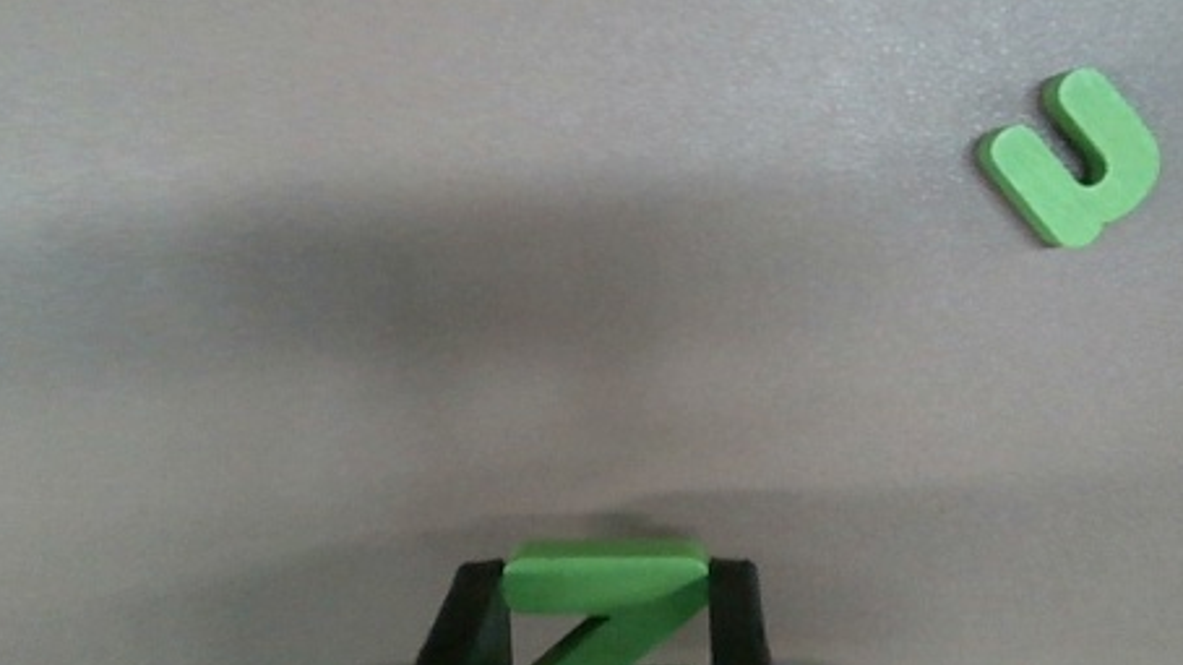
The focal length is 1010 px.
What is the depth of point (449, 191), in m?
0.171
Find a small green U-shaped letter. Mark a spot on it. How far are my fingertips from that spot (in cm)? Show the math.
Where the fingertips would meet: pixel (606, 614), depth ≈ 16.4 cm
Small green U-shaped letter: pixel (1064, 209), depth ≈ 16.4 cm
Ahead = object depth − fingertip depth = 16.4 − 16.4 = 0.0 cm
Right of the fingertips ≈ 7.5 cm
Down from the fingertips ≈ -6.6 cm
Total distance = √(ahead² + right² + down²) = √(0.0² + 7.5² + (-6.6)²) = 10.0 cm
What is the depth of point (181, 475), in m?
0.175
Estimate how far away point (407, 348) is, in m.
0.173
